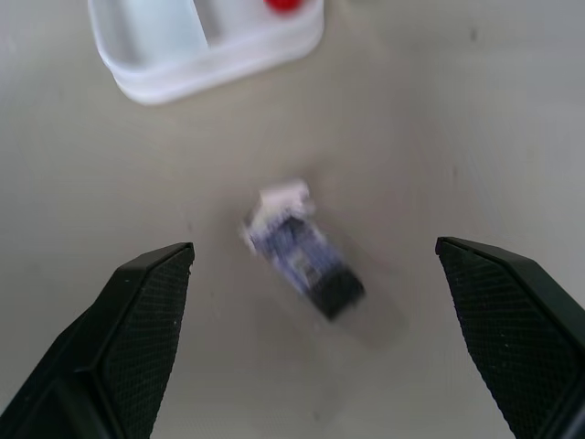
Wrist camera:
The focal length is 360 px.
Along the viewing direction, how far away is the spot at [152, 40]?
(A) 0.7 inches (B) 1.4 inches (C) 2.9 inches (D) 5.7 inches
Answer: D
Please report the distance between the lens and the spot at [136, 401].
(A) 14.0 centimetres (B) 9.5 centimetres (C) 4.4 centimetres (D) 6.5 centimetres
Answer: D
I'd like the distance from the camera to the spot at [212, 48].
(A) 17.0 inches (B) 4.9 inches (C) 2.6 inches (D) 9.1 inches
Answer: B
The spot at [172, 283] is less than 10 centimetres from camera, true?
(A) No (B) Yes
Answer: B
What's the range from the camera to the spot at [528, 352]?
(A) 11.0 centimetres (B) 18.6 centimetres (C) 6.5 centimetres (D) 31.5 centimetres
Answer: C
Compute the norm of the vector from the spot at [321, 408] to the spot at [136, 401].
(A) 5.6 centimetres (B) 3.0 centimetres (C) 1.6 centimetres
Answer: A
